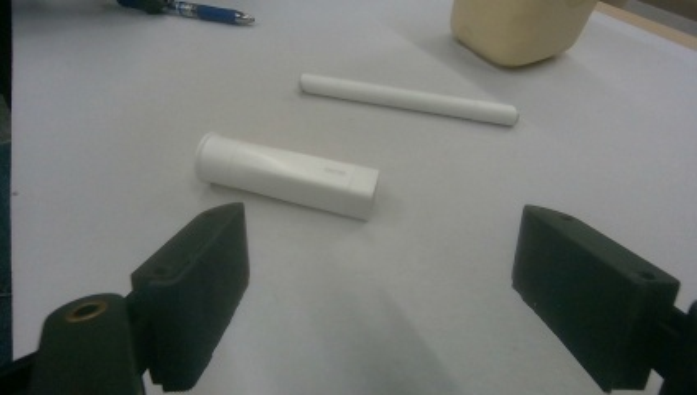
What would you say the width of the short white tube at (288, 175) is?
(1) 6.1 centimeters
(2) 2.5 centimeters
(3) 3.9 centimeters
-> 2
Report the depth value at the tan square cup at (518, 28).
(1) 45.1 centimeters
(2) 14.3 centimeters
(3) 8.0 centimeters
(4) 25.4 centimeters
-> 4
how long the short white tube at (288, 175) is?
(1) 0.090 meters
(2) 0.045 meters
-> 1
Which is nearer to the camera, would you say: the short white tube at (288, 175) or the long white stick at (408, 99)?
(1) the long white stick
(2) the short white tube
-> 2
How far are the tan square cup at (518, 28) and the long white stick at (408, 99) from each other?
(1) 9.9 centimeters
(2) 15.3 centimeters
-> 1
